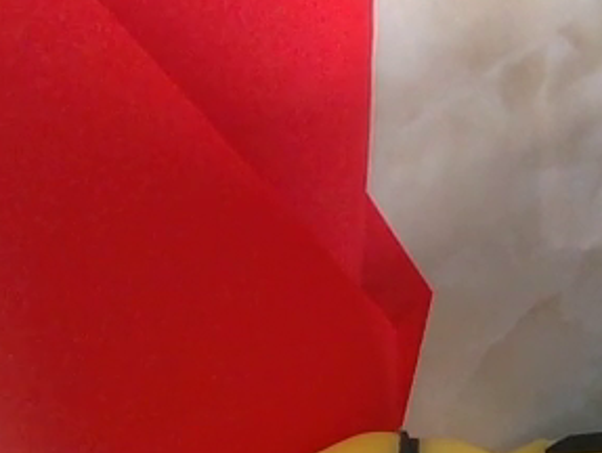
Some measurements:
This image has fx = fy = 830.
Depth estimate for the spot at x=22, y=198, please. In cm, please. About 9.3 cm
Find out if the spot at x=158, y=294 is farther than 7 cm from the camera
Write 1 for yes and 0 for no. 1
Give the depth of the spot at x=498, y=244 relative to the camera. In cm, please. About 12.7 cm
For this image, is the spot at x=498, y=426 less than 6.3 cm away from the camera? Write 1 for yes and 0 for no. 0
